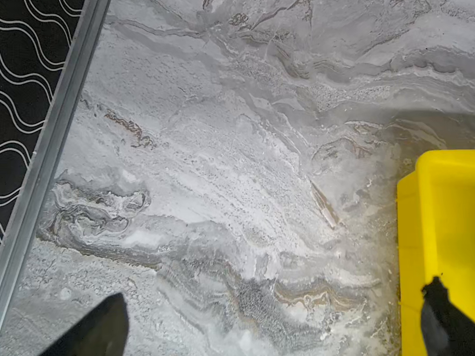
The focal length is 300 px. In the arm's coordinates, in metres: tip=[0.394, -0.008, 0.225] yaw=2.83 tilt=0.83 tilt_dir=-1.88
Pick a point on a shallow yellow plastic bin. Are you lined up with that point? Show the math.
Shallow yellow plastic bin: pixel (457, 236)
Going straight down, the gripper lands at: (279, 283)
Offset right in the picture: about 0.179 m
Offset up in the picture: about 0.040 m
Picture right, in the arm's axes = (cos(yaw), sin(yaw)) = (cos(2.83), sin(2.83)) = (-0.952, 0.307)
Picture up, in the arm's axes = (-sin(yaw), cos(yaw)) = (-0.307, -0.952)
Move = offset right * picture right + offset up * picture up = 0.179 * (-0.952, 0.307) + 0.040 * (-0.307, -0.952) = (-0.183, 0.017) m
Target = tip + move = (0.394, -0.008) + (-0.183, 0.017) = (0.211, 0.009) m
Distance to move = sqrt((-0.183)^2 + 0.017^2) = 0.184 m
Lined up (within 0.02 m)? 0.184 >= 0.02, so no
